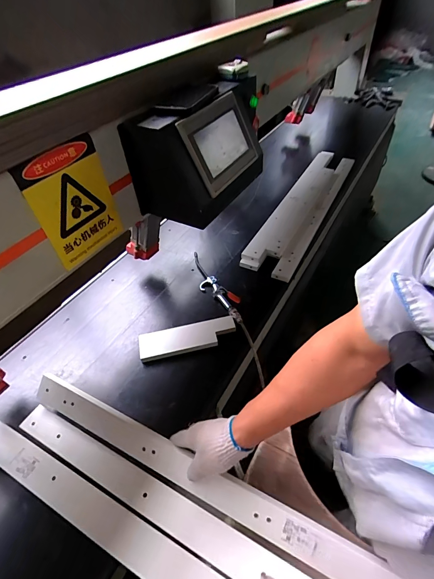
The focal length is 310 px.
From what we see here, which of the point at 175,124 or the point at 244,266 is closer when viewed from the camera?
the point at 175,124

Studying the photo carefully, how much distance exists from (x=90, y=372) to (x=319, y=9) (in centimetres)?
115.2

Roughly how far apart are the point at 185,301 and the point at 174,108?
0.488 metres

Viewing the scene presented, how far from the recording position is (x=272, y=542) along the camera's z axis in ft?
1.574

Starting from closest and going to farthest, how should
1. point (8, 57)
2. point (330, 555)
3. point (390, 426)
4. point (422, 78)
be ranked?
point (390, 426)
point (330, 555)
point (8, 57)
point (422, 78)

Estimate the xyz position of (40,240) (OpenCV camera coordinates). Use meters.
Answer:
(-0.281, -0.078, 0.494)

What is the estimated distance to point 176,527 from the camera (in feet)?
1.663

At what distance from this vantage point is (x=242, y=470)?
584mm

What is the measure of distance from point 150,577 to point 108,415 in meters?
0.254

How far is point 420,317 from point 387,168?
2090mm

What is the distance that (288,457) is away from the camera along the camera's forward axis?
58.2 cm

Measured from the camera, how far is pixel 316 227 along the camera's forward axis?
1.023 meters

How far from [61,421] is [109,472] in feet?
0.503

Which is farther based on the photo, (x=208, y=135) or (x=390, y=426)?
(x=208, y=135)

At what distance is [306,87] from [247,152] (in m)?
0.617

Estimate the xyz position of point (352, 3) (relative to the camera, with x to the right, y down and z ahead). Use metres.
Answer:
(0.425, -0.898, 0.974)

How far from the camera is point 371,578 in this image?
42.8 centimetres

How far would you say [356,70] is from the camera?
1405 mm

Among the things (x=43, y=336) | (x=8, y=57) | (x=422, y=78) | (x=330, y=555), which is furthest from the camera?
(x=422, y=78)

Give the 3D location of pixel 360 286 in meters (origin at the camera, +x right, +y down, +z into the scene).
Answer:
(0.171, -0.003, 0.369)

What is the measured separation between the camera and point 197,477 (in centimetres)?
50.9

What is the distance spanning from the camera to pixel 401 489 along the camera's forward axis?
0.986 feet
